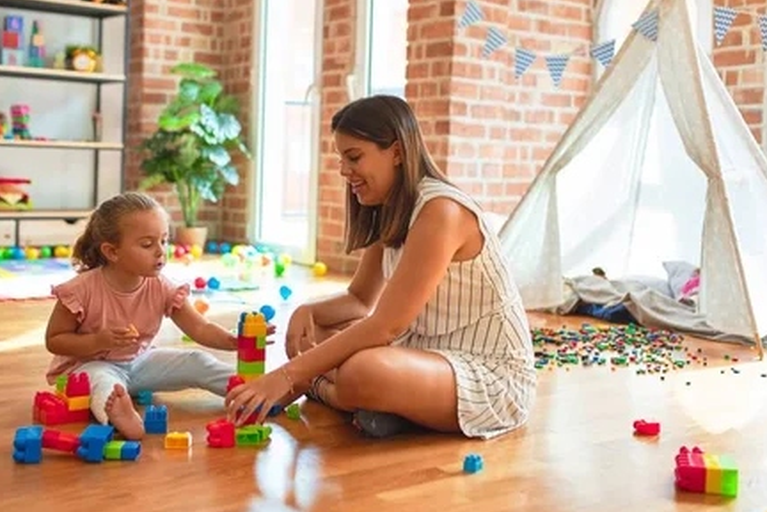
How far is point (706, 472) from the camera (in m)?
1.975
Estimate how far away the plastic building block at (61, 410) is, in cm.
238.5
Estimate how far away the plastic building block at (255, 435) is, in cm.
222.5
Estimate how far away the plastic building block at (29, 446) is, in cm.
206.1
